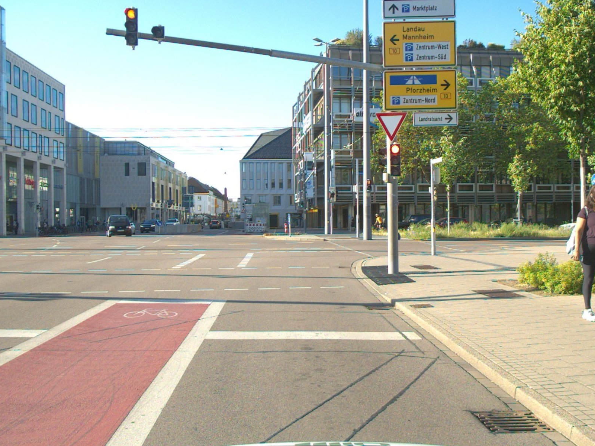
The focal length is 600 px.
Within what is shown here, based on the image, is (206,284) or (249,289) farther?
(206,284)

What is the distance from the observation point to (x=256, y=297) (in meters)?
11.3

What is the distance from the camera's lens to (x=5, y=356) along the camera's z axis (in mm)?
6405

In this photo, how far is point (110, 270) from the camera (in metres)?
16.5

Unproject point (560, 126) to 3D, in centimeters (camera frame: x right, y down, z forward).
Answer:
(526, -185, 1190)

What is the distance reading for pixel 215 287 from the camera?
41.8 feet

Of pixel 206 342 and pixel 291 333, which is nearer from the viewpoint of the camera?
pixel 206 342

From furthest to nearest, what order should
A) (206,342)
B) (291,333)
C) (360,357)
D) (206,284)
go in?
(206,284) → (291,333) → (206,342) → (360,357)

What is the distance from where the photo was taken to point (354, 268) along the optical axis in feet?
58.0

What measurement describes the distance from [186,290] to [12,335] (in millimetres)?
4790

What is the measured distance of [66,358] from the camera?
6396 millimetres

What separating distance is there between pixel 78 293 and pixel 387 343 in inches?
270

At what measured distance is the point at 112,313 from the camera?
30.5 feet

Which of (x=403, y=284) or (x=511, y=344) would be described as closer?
(x=511, y=344)

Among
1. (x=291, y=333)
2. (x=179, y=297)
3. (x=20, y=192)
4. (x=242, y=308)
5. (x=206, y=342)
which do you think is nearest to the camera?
(x=206, y=342)

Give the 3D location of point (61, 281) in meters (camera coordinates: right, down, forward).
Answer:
(-5.36, 1.27, 13.78)

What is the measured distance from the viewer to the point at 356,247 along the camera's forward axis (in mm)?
28093

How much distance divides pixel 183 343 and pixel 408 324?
324cm

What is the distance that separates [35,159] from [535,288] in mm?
78906

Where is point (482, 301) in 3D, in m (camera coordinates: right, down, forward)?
(3.05, 1.25, 9.85)

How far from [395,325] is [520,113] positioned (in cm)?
5981

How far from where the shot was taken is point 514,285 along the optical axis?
1218 cm

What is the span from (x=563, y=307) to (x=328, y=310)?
3584 mm
